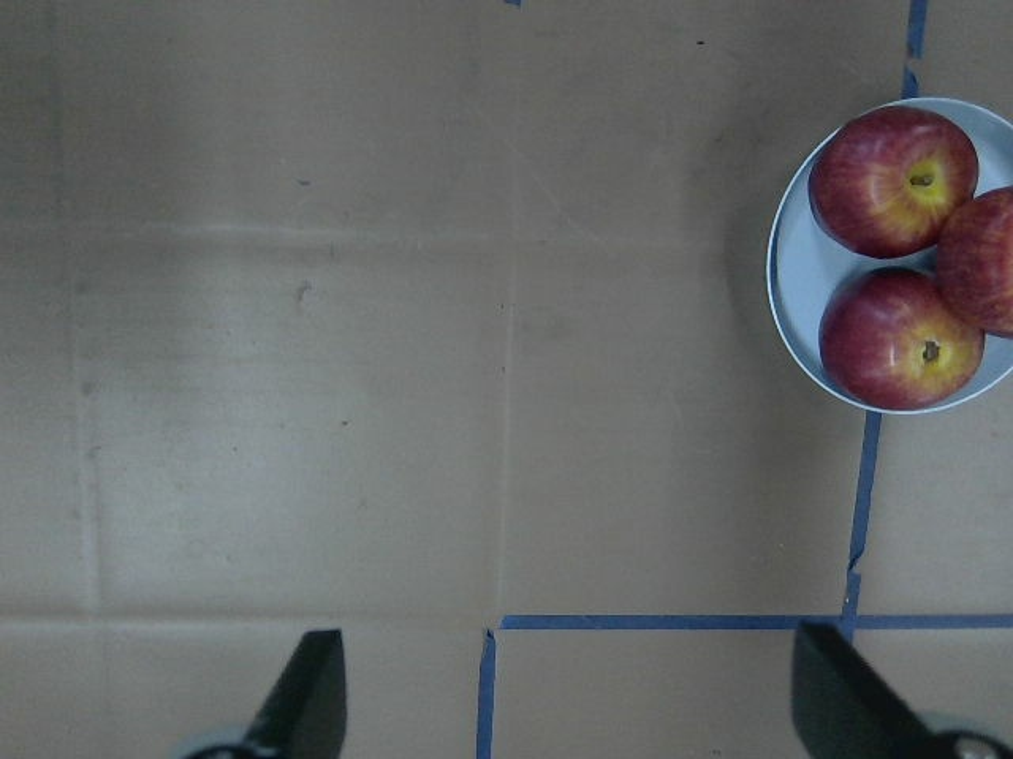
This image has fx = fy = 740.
Query: If the apple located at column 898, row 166 were pushed to the left in the image, would it end up nearer the photo's centre?
Result: Yes.
Query: Sliding the camera sideways to get the apple out of the shot quickest, which way should it move, left or right?
Result: Left.
